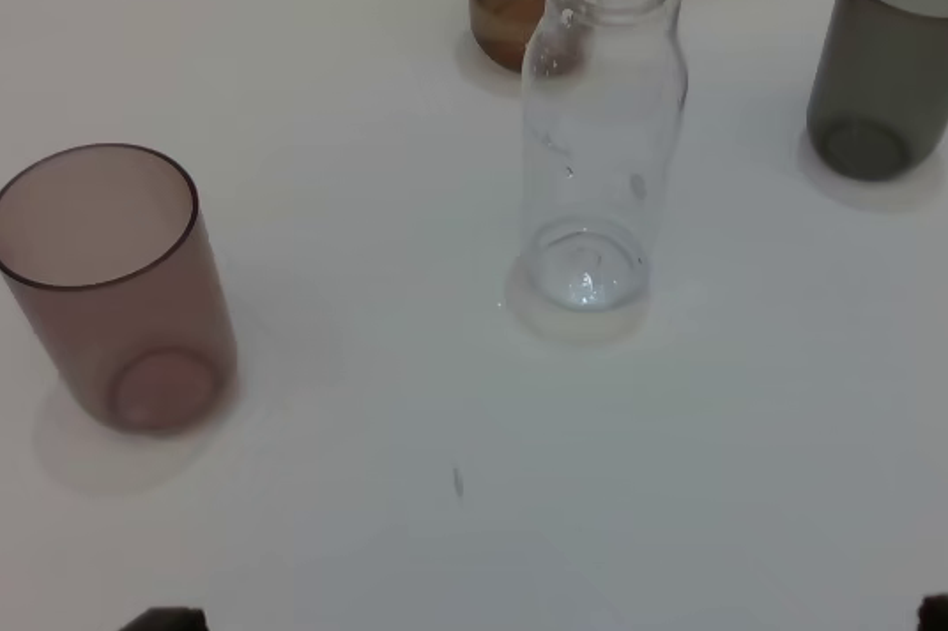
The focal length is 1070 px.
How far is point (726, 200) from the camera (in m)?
0.510
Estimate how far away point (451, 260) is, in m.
0.481
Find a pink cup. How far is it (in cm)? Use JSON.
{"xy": [114, 287], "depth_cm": 34.7}
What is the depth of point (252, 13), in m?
0.593
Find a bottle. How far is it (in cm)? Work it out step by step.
Position in the image: (600, 133)
Opposite edges: (522, 136), (675, 146)
Span in pixels = sqrt((675 - 522)^2 + (146 - 136)^2) = 153 px
Physical span: about 5.9 cm
Distance = focal length * physical span / span in pixels = 1070 * 5.9 / 153 = 41.3 cm
